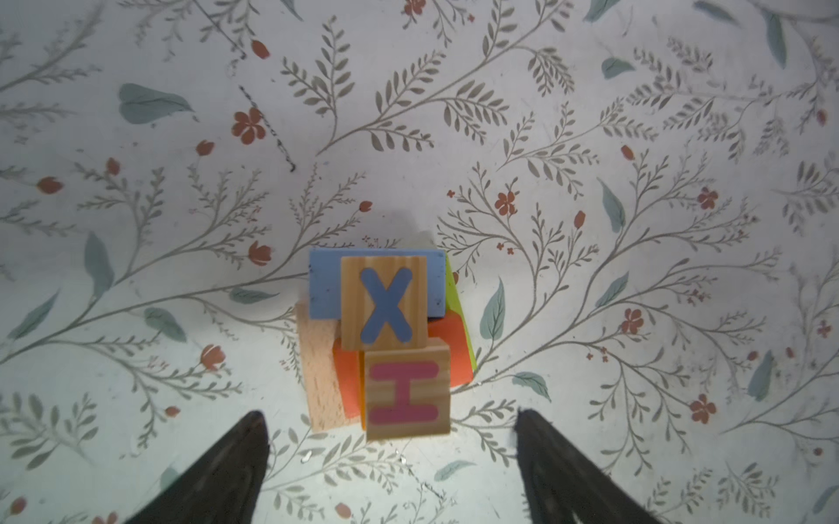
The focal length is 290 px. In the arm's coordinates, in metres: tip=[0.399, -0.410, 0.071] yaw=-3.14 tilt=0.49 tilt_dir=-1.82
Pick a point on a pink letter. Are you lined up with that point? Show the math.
Pink letter: at (403, 372)
Where the gripper would land: (391, 421)
Offset right in the picture ≈ 0.004 m
Offset up in the picture ≈ 0.015 m
Picture right, in the arm's axes = (cos(yaw), sin(yaw)) = (cos(-3.14), sin(-3.14)) = (-1.000, -0.002)
Picture up, in the arm's axes = (-sin(yaw), cos(yaw)) = (0.002, -1.000)
Move = offset right × picture right + offset up × picture up = 0.004 × (-1.000, -0.002) + 0.015 × (0.002, -1.000) = (-0.004, -0.015) m
Goal = tip + move = (0.399, -0.410) + (-0.004, -0.015) = (0.395, -0.425) m
Length of the move = √((-0.004)² + (-0.015)²) = 0.016 m
Lined up (within 0.02 m)? 0.016 < 0.02, so yes
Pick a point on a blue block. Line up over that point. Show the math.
Blue block: at (324, 257)
Where the gripper would land: (391, 421)
Offset right in the picture ≈ -0.025 m
Offset up in the picture ≈ 0.052 m
Picture right, in the arm's axes = (cos(yaw), sin(yaw)) = (cos(-3.14), sin(-3.14)) = (-1.000, -0.002)
Picture up, in the arm's axes = (-sin(yaw), cos(yaw)) = (0.002, -1.000)
Move = offset right × picture right + offset up × picture up = -0.025 × (-1.000, -0.002) + 0.052 × (0.002, -1.000) = (0.025, -0.052) m
Goal = tip + move = (0.399, -0.410) + (0.025, -0.052) = (0.424, -0.462) m
Length of the move = √(0.025² + (-0.052)²) = 0.058 m
Lined up before moving (within 0.02 m)? 0.058 ≥ 0.02, so no
